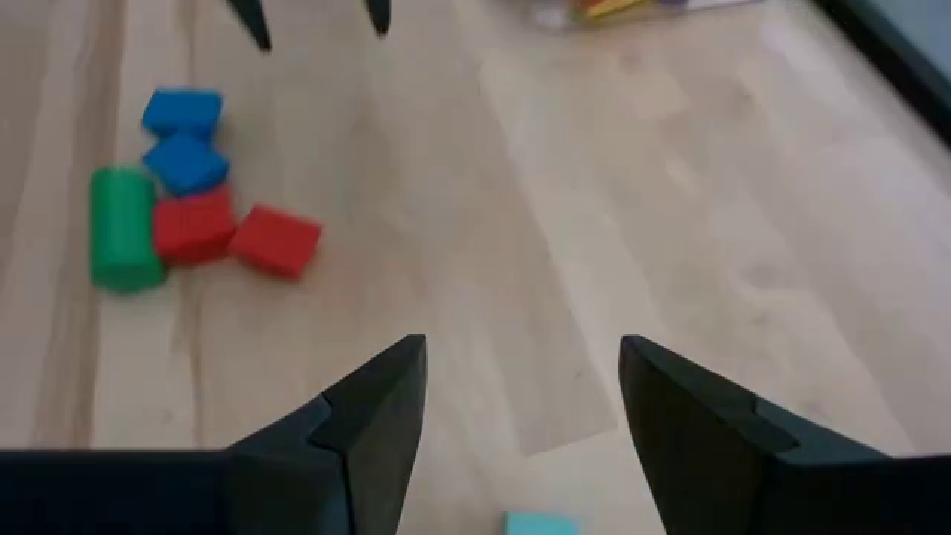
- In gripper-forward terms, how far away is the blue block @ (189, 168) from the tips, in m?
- About 0.168 m.
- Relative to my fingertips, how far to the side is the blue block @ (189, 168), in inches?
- Left by 6.7 in.
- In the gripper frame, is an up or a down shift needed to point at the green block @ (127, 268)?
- Down.
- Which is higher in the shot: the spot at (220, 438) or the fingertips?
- The fingertips.
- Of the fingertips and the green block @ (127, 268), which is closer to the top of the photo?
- The green block @ (127, 268).
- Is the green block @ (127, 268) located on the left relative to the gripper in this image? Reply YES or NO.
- YES.
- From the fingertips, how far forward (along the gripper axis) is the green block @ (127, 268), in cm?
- About 11.7 cm.
